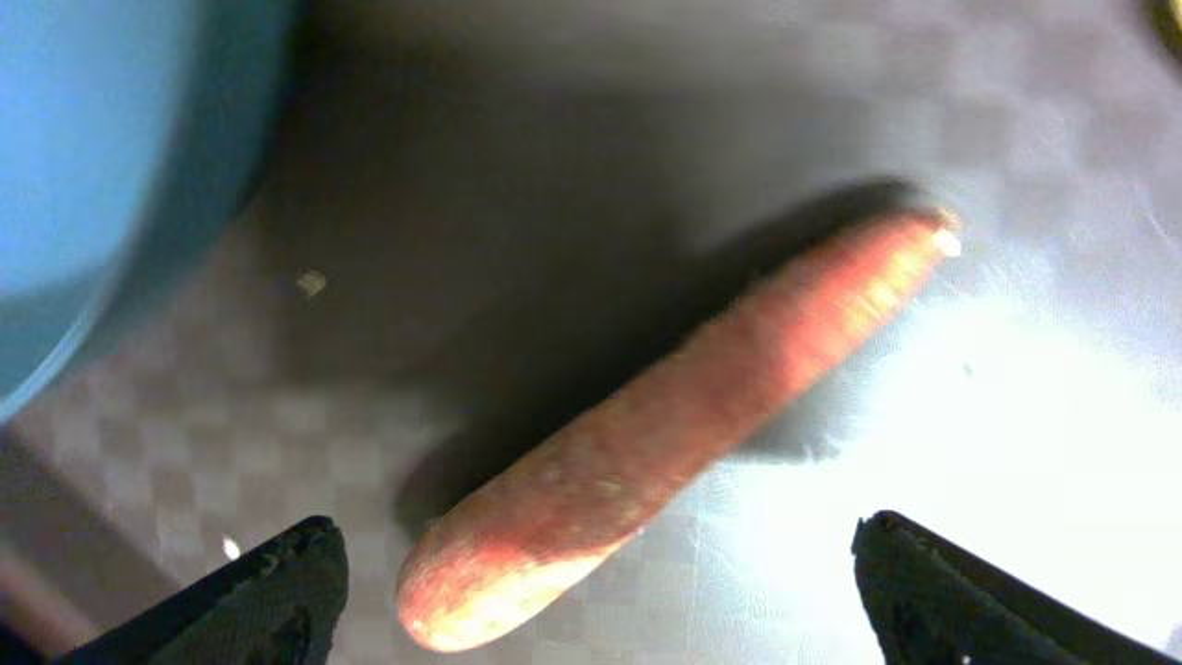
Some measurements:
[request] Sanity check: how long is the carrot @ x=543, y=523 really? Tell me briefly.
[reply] About 13.0 cm, I think.
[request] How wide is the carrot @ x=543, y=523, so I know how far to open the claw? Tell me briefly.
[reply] roughly 2.1 cm
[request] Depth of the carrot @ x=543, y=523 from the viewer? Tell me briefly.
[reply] About 11.0 cm.
